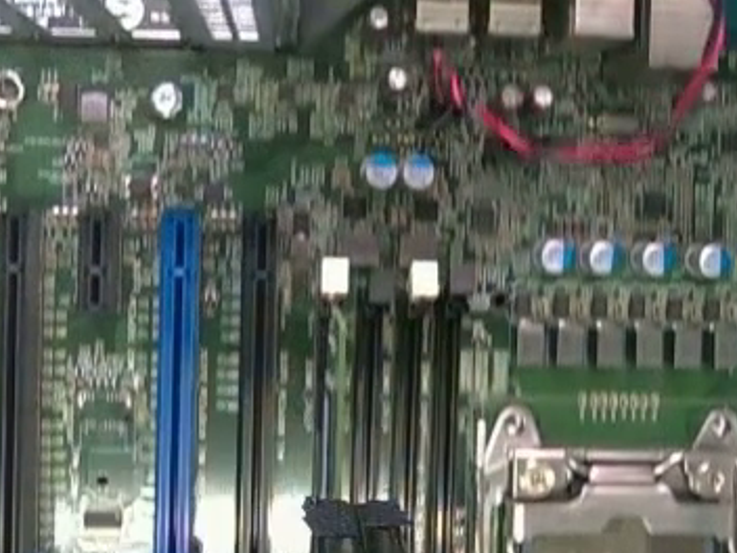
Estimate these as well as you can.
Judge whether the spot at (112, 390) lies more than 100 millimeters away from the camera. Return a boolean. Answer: true
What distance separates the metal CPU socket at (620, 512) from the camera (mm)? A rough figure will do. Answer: 224 millimeters
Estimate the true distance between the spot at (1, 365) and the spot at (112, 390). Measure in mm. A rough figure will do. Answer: 29 millimeters
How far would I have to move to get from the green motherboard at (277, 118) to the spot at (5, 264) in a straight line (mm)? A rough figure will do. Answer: 80 millimeters
